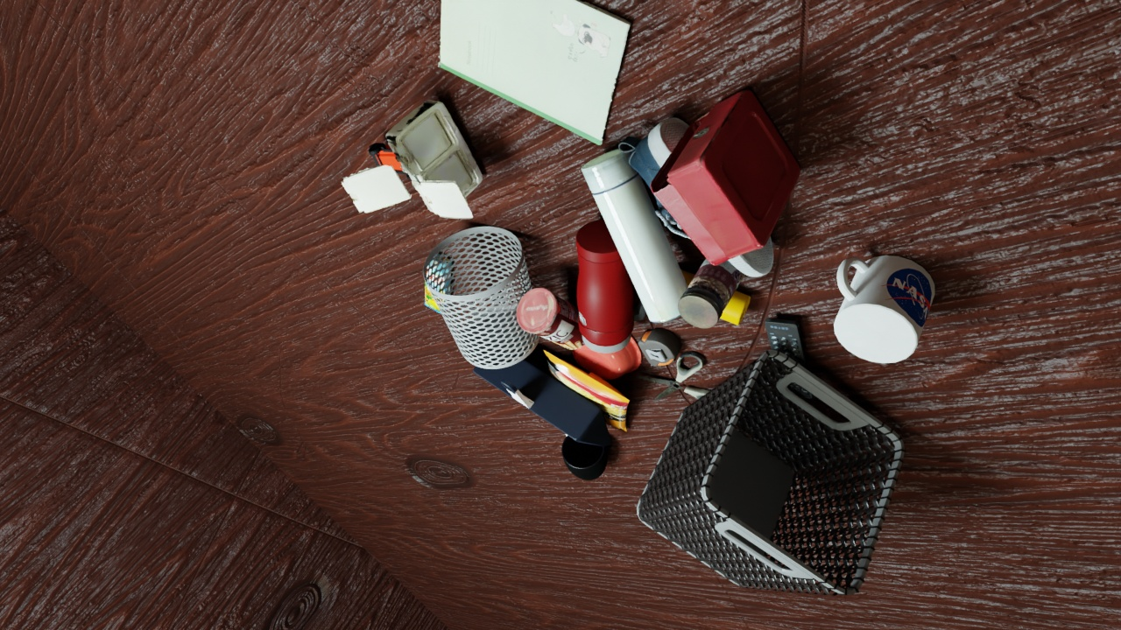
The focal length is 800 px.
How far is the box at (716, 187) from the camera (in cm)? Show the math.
Edges: (678, 225), (783, 139)
True span ≈ 14.9 cm
Span in the image = √((783 - 678)² + (225 - 139)²) = 136 px
Depth = focal length × true span / span in the image = 800 × 14.9 / 136 = 87.6 cm
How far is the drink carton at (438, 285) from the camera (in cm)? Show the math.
Edges: (440, 253), (436, 312)
True span ≈ 10.5 cm
Span in the image = √((440 - 436)² + (312 - 253)²) = 59 px
Depth = focal length × true span / span in the image = 800 × 10.5 / 59 = 142.4 cm
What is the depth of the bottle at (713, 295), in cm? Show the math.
Edges: (728, 262), (690, 324)
True span ≈ 9.4 cm
Span in the image = √((728 - 690)² + (324 - 262)²) = 73 px
Depth = focal length × true span / span in the image = 800 × 9.4 / 73 = 103.0 cm
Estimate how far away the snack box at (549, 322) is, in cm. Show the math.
Edges: (515, 312), (582, 342)
True span ≈ 11.4 cm
Span in the image = √((582 - 515)² + (342 - 312)²) = 73 px
Depth = focal length × true span / span in the image = 800 × 11.4 / 73 = 124.9 cm
